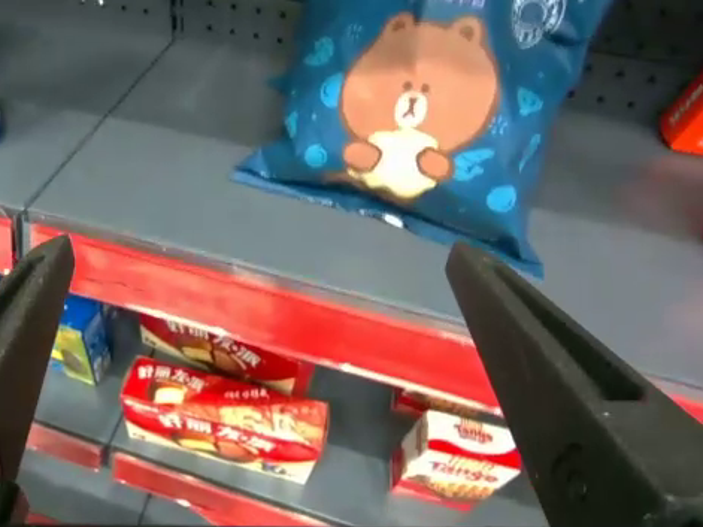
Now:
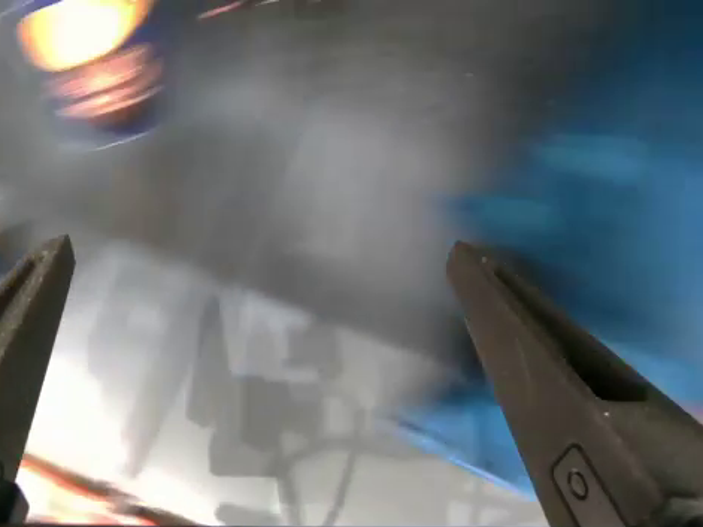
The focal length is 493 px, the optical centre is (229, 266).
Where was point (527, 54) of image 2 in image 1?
out of view
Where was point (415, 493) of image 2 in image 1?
[257, 211]
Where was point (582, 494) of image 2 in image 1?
on the gripper
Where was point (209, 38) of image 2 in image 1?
out of view
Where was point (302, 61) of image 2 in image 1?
out of view
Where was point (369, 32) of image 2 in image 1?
out of view
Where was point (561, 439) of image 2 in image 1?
on the gripper
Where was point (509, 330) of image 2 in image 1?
on the gripper
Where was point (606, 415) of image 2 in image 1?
on the gripper
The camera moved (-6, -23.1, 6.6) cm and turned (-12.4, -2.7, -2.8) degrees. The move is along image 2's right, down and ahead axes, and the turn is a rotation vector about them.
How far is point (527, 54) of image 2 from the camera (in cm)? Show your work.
Same point in image 1: out of view, so can't triangulate
Estimated depth ≈ 29.4 cm
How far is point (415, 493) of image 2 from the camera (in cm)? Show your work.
Same point in image 1: (257, 211)
Lens distortion: small
Corrected for the turn = (257, 211) rotated by (12.4, 2.7, 2.8) degrees = (288, 100)
Shift in y = 100 − 493 = -393 px
Pixels from centre = 100 − 266 = -166 px
Depth = (focal length × move down − pixels from centre × move ahead) ÷ shift = (493 × (-23.1) − (-166) × 6.6) ÷ (-393) = (-11388.3 − (-1095.6)) ÷ (-393) = -10292.7 ÷ (-393) = 26.2 cm
